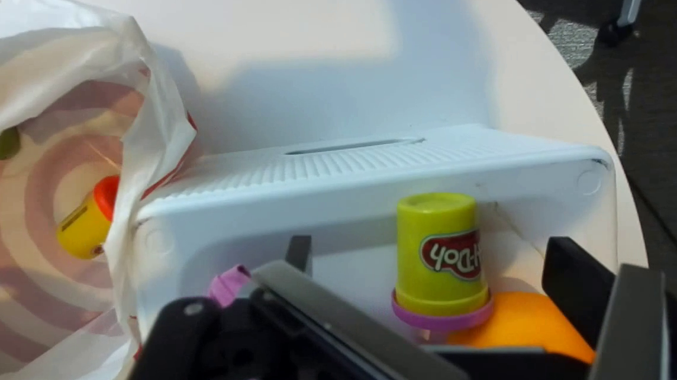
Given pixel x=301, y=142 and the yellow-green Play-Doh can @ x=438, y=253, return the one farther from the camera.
Probably pixel x=301, y=142.
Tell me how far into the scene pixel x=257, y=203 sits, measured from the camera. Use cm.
That's 22.3 cm.
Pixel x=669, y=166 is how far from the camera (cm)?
119.5 cm from the camera.
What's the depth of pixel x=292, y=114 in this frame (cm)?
37.4 cm or so.
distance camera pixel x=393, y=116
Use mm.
Depth: 381 mm.
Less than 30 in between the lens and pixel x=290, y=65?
yes
